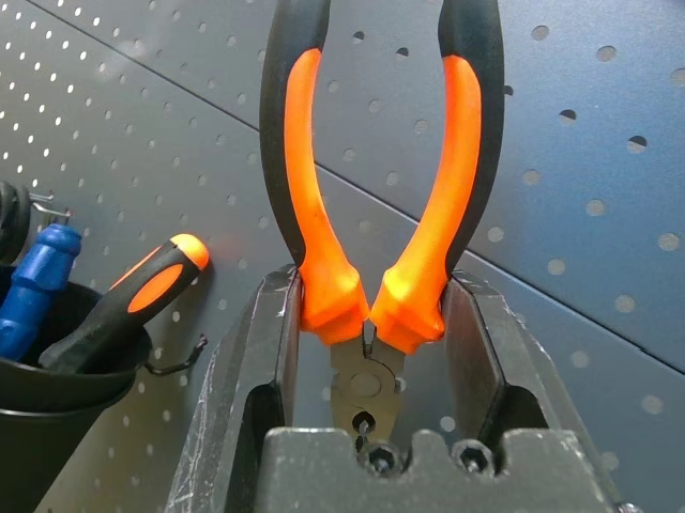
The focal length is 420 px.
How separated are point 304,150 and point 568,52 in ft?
0.433

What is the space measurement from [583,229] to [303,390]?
0.461ft

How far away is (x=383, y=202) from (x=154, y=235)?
14.9cm

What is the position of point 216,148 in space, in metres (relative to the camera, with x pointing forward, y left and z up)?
(0.241, 0.066, 0.062)

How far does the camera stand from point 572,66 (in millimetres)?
161

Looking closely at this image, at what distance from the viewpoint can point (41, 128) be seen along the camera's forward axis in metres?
0.326

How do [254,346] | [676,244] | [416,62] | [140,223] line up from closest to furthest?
[254,346] < [676,244] < [416,62] < [140,223]

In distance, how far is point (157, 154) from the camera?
263 millimetres

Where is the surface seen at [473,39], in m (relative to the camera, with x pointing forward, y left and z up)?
(0.082, -0.028, 0.043)

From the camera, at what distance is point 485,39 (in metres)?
0.082

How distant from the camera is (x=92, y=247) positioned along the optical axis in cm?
28.7

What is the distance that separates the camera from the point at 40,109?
32.8 cm

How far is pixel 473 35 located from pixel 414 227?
108mm

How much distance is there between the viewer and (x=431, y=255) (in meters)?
0.103

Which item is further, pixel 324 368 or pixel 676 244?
pixel 324 368

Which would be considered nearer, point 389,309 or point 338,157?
point 389,309

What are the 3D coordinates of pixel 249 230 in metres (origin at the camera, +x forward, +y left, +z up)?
(0.226, 0.044, 0.014)

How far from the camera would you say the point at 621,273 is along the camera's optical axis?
149mm

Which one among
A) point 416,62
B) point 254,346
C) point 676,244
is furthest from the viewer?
point 416,62

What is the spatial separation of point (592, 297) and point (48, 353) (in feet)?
0.736

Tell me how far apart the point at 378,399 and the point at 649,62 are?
0.153 metres

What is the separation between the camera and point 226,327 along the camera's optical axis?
0.230 meters

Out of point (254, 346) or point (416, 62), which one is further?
point (416, 62)
